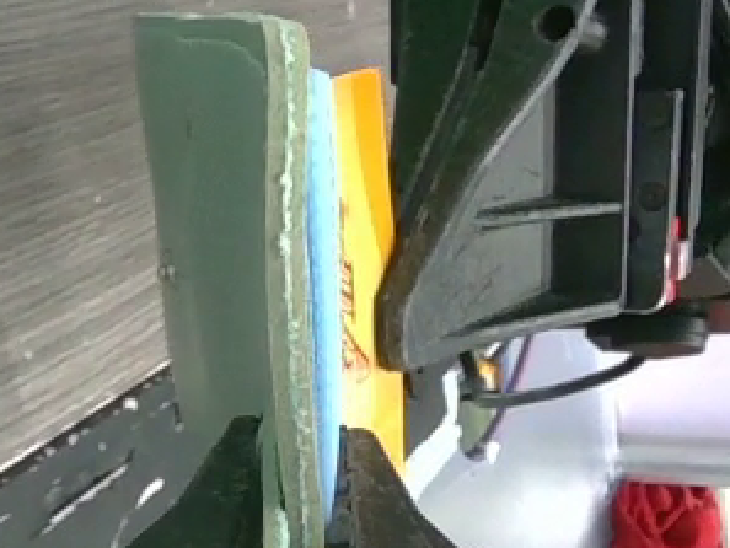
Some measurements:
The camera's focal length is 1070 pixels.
**Question:** Which object has the greater depth, point (576, 313) or point (323, 261)?
**Answer:** I think point (576, 313).

**Question:** Point (650, 239) closer than 10 centimetres to the lens? Return a boolean.
**Answer:** False

**Question:** Depth to point (352, 18), please.
**Answer:** Close to 46.4 centimetres.

**Question:** Which has the larger distance to the camera, point (451, 482) or point (306, 318)?
**Answer:** My answer is point (451, 482).

**Question:** Where along the depth axis is point (640, 529), counting from the camera?
**Answer:** Its depth is about 85.6 centimetres.

**Question:** What's the distance between point (352, 18) and point (576, 313)?
**Answer:** My estimate is 26.5 centimetres.

**Question:** How far are point (323, 261) and point (451, 482) from each other?
**Answer:** Estimated: 44.9 centimetres.

**Question:** How far is point (650, 239) from point (306, 318)?
**Answer:** That's roughly 14.9 centimetres.

